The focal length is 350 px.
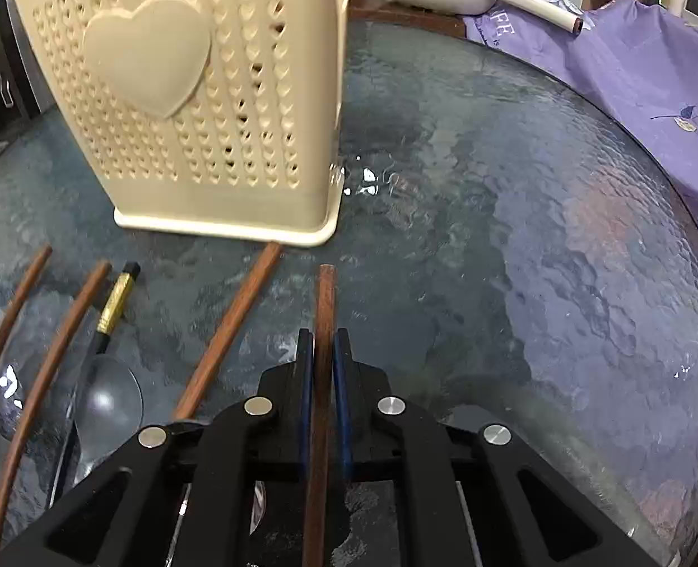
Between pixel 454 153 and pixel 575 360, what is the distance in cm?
15.9

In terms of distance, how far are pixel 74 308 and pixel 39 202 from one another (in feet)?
0.46

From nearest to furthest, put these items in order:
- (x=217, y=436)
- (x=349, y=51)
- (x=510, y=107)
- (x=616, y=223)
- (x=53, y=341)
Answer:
(x=217, y=436) < (x=53, y=341) < (x=616, y=223) < (x=510, y=107) < (x=349, y=51)

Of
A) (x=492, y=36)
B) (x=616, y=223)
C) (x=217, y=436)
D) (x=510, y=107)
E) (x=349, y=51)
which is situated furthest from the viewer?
(x=492, y=36)

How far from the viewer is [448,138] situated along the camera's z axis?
23.6 cm

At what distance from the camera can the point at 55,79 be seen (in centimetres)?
8.8

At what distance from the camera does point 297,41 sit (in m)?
0.09

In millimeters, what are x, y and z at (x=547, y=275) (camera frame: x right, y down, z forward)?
(109, -2, 168)

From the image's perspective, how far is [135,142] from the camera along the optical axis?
12.3 centimetres

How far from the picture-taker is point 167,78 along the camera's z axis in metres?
0.10

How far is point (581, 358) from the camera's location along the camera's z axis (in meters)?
0.14

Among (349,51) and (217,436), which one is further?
(349,51)

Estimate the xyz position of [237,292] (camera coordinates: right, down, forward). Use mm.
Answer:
(-51, 4, 153)

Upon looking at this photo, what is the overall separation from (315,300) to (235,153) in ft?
0.24

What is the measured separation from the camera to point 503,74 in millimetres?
339

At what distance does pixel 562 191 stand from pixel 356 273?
0.560 ft

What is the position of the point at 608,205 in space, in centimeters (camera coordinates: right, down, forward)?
(20.4, -5.4, 20.8)

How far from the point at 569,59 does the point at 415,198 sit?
0.56m

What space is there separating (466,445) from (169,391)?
0.372ft

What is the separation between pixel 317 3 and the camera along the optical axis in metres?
0.08

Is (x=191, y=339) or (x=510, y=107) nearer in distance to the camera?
(x=191, y=339)

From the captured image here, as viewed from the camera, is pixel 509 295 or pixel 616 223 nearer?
pixel 509 295

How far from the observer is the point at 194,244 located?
167 millimetres
